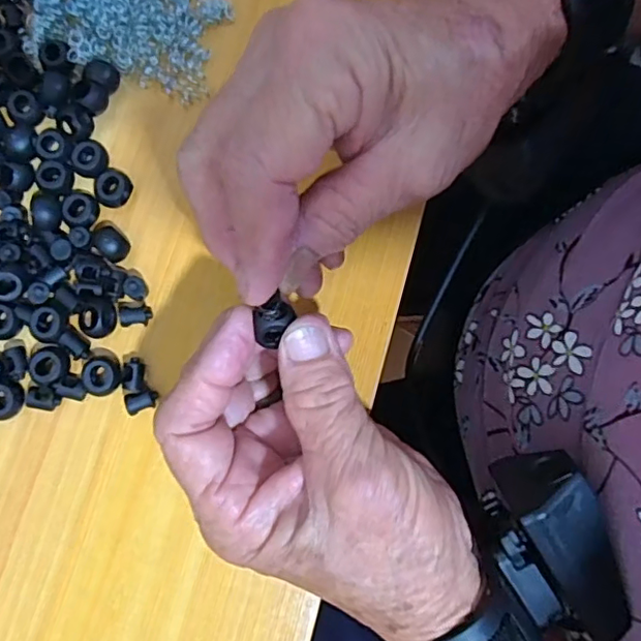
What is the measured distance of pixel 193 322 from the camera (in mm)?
267

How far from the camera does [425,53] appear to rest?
0.165 metres

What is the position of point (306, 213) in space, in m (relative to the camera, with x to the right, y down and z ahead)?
(-0.005, -0.036, 0.192)

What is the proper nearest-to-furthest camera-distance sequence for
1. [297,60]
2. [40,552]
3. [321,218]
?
1. [297,60]
2. [321,218]
3. [40,552]

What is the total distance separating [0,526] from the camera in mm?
251

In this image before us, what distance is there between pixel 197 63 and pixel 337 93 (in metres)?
0.150

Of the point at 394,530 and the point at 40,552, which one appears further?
the point at 40,552

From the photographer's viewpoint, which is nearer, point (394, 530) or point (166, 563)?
point (394, 530)

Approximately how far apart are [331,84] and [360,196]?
0.136 feet

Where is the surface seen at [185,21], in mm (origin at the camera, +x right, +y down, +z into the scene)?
(-68, -151, 274)

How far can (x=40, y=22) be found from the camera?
10.20 inches

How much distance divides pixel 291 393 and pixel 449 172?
0.091 meters

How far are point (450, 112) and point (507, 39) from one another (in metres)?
0.033

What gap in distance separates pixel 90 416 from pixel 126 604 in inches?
3.18

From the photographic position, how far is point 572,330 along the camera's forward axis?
11.81 inches

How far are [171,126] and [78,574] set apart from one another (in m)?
0.211

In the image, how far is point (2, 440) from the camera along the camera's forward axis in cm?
25.4

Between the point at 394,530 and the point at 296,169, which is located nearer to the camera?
the point at 296,169

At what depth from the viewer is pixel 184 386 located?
0.204 meters

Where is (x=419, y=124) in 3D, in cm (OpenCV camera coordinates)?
(2.9, -6.0, 17.5)

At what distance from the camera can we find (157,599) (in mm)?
258

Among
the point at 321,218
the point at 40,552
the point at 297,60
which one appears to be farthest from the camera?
the point at 40,552

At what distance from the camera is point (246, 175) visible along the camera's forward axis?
16.2 cm
